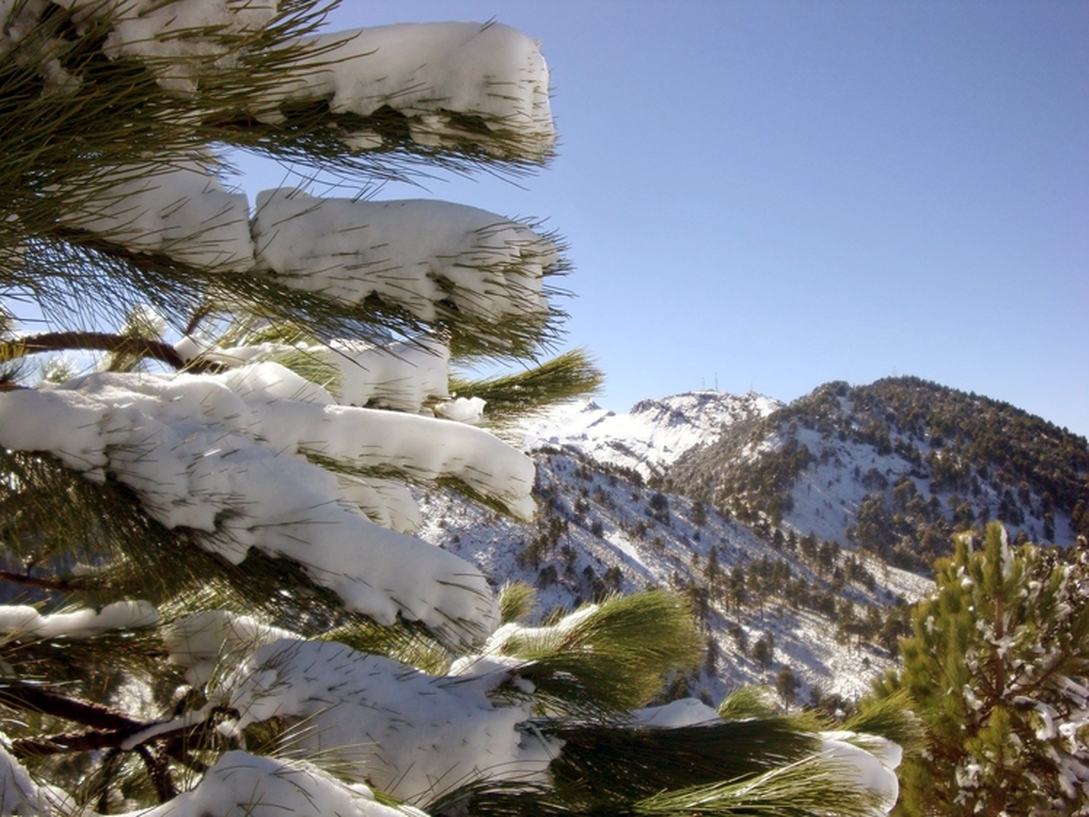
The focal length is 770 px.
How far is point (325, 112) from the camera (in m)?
0.579
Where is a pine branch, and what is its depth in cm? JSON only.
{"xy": [105, 347], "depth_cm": 90.8}
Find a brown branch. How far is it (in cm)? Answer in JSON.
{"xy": [108, 739], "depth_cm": 78.7}
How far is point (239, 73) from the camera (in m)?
0.489
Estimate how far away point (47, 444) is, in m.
0.591
